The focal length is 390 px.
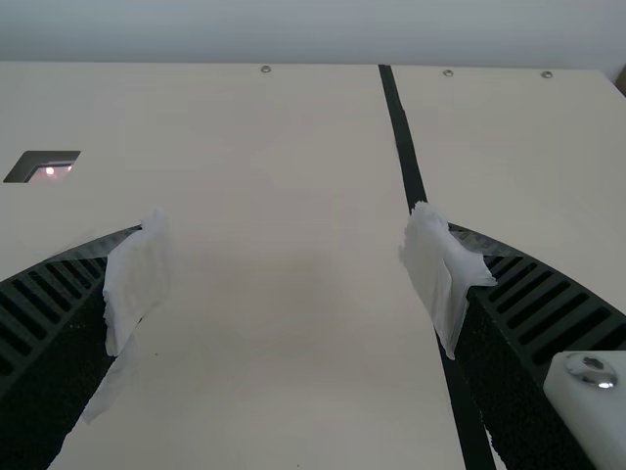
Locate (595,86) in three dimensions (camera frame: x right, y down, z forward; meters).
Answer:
(0.379, -0.199, 0.512)

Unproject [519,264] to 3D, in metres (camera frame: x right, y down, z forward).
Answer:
(0.047, 0.007, 0.086)

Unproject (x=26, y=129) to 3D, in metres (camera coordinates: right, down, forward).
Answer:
(-0.334, -0.122, 0.442)

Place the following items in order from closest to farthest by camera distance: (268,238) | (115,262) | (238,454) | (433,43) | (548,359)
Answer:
(548,359), (115,262), (238,454), (268,238), (433,43)

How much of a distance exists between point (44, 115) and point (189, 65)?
193 millimetres

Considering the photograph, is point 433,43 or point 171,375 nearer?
point 171,375

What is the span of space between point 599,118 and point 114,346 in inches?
22.55

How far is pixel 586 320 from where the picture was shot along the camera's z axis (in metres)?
0.071

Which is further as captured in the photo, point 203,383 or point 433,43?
point 433,43

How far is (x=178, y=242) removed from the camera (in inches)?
13.52

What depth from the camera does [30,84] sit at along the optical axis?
50.1 centimetres

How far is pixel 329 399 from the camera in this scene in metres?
0.262

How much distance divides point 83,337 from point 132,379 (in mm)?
221

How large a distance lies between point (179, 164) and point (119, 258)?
1.111 feet

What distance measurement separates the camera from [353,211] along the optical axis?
0.367 meters

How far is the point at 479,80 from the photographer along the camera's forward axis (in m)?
0.515

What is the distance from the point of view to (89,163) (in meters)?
0.407

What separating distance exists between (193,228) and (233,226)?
37mm

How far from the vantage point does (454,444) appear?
24.6 cm

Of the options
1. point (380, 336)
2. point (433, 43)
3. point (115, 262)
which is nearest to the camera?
point (115, 262)

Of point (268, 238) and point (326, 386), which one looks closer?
point (326, 386)

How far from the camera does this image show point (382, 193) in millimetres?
383
